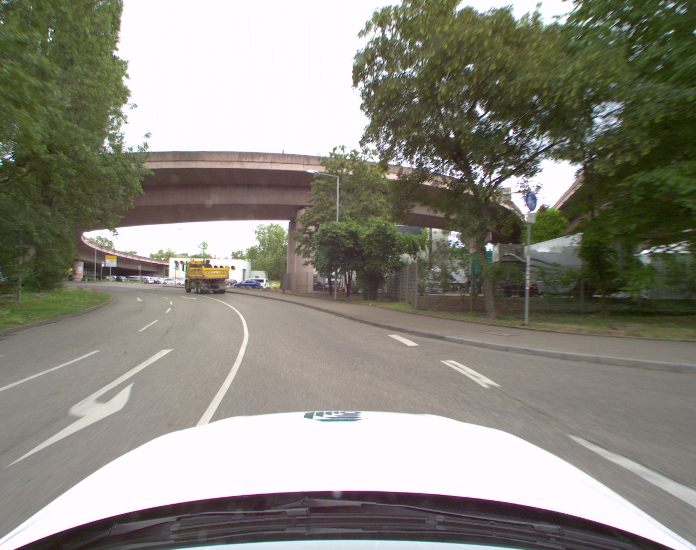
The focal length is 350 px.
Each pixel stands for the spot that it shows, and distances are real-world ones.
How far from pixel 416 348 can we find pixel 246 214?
116ft

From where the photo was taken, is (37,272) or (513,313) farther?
(37,272)

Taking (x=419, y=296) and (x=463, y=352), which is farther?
(x=419, y=296)

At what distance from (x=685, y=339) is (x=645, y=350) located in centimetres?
231

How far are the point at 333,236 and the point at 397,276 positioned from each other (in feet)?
19.9

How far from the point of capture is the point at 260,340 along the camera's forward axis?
8.88 meters

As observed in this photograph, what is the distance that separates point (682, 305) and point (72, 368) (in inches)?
924

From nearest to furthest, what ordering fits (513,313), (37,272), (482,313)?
(482,313) < (513,313) < (37,272)

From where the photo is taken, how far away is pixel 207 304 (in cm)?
2215

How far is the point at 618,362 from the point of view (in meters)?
6.34

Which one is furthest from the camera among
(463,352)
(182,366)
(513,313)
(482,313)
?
(513,313)

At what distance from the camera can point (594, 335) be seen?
8.78m

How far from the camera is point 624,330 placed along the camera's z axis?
31.8 feet

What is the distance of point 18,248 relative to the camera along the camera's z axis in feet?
45.1

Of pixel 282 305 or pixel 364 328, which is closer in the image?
pixel 364 328

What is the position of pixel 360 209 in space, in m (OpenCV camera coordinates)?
(0.83, -4.61, 24.85)

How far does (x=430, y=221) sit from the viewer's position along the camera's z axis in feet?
163

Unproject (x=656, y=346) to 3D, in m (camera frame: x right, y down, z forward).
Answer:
(6.14, 1.42, 7.35)

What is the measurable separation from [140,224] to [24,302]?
27.7 m

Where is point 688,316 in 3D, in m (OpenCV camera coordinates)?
(13.43, 1.63, 14.68)

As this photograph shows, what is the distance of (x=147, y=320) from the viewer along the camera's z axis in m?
13.4

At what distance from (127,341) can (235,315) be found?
6246 mm

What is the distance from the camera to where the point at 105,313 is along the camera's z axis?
53.3ft
